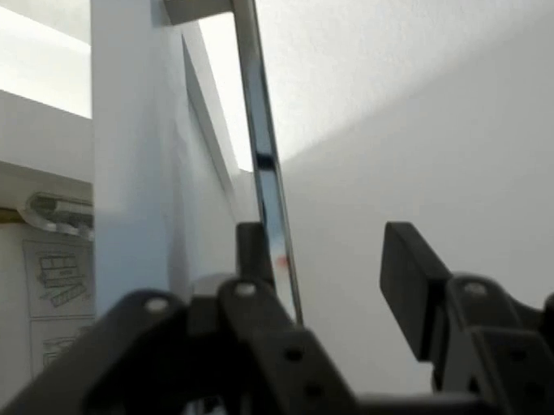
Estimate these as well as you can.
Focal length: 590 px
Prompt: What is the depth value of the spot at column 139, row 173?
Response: roughly 161 mm

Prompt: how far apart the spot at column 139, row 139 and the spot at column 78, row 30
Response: roughly 831 mm

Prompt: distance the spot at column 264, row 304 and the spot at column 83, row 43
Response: roughly 890 mm

